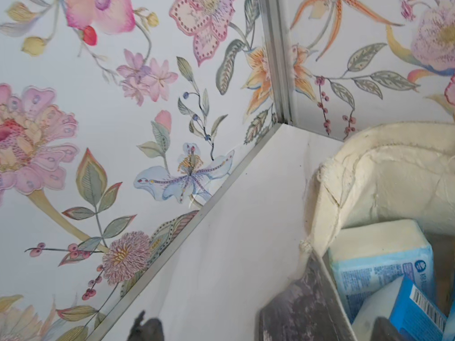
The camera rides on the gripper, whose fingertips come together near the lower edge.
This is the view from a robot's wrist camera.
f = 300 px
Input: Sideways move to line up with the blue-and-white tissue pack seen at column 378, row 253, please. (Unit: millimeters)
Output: 111 right
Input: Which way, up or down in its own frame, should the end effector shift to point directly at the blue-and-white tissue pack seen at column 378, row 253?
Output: down
